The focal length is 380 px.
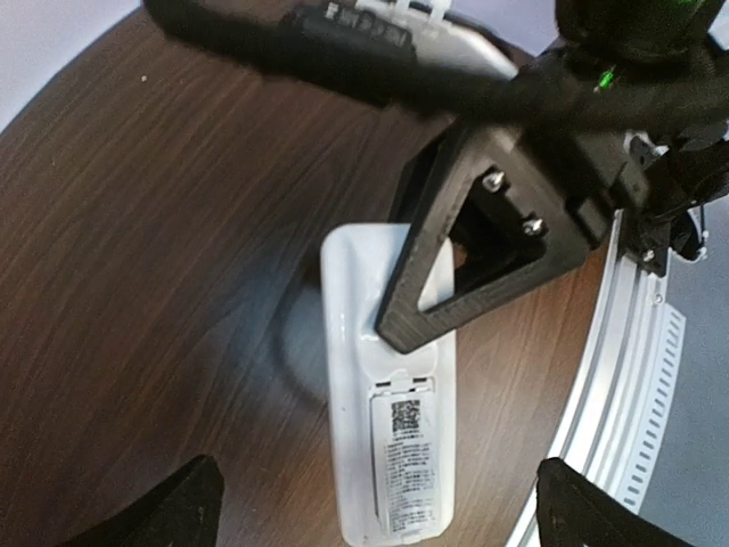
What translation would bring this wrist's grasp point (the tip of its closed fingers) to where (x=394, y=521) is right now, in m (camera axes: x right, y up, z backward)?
(0.007, -0.039, -0.038)

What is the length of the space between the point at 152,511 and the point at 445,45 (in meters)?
0.166

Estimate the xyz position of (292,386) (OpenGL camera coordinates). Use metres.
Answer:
(-0.059, -0.073, -0.265)

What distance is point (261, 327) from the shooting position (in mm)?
276

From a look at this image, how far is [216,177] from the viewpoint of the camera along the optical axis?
1.021ft

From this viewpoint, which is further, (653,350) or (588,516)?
(653,350)

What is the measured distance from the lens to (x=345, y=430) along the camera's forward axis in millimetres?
129

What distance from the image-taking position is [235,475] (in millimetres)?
239

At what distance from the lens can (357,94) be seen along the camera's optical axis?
0.144 m

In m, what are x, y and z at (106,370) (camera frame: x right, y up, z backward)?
(-0.211, -0.067, -0.247)

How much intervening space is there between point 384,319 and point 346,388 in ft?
0.092

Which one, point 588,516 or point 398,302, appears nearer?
point 588,516

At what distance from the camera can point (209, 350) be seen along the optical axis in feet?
0.869

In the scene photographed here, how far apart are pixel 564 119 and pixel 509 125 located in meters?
0.018

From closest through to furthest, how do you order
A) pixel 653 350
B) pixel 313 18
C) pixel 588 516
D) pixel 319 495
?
pixel 588 516, pixel 313 18, pixel 319 495, pixel 653 350

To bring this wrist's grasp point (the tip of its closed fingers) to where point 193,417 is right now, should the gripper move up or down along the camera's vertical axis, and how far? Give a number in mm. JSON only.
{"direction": "down", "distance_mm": 44}

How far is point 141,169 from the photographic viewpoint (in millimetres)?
305

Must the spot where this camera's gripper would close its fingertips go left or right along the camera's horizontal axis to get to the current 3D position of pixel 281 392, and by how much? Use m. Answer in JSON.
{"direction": "left", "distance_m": 0.067}

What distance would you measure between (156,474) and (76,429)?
80 millimetres

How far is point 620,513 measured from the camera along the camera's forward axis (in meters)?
0.059

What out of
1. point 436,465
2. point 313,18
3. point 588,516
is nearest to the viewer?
point 588,516

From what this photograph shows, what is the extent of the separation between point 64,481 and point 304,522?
202 mm

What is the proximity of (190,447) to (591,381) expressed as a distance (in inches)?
13.06

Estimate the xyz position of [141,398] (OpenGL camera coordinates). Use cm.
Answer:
(-17.6, -8.6, -24.6)

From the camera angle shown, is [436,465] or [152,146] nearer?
[436,465]

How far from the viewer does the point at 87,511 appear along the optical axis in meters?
0.208

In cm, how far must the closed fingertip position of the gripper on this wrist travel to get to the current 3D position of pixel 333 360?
4.8
